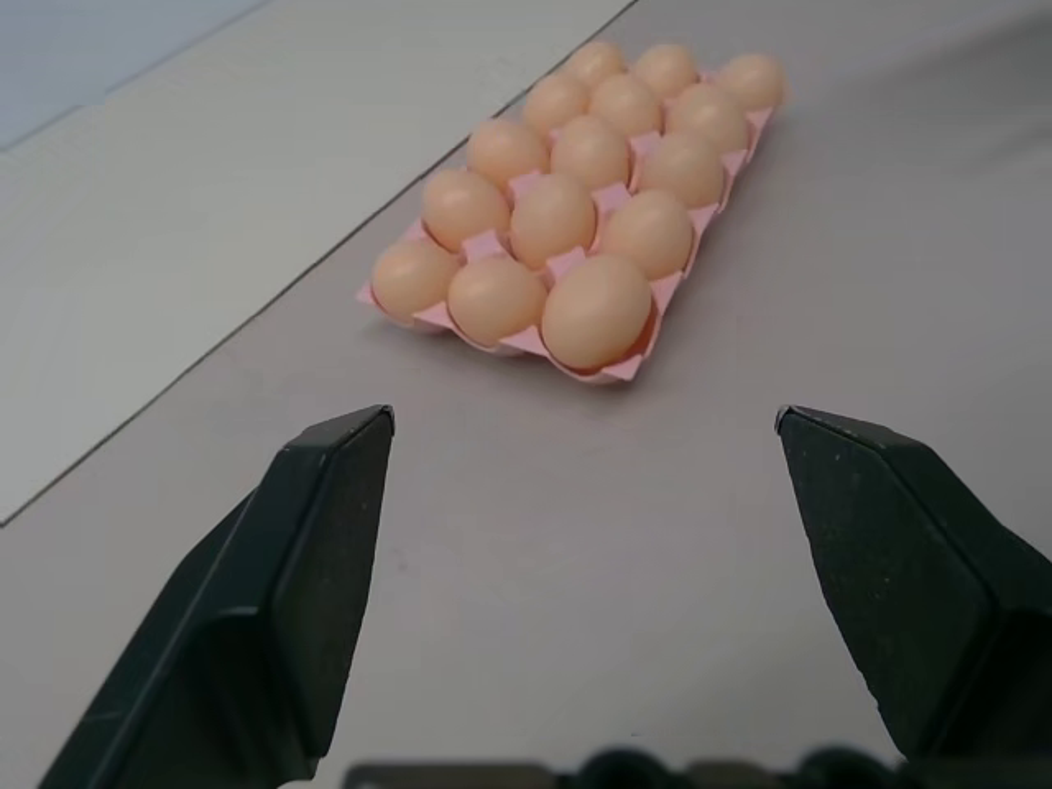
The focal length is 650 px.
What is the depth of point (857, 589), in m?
0.082
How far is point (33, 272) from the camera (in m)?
0.407
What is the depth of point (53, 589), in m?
0.255
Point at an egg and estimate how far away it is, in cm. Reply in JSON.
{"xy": [597, 308], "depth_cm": 25.0}
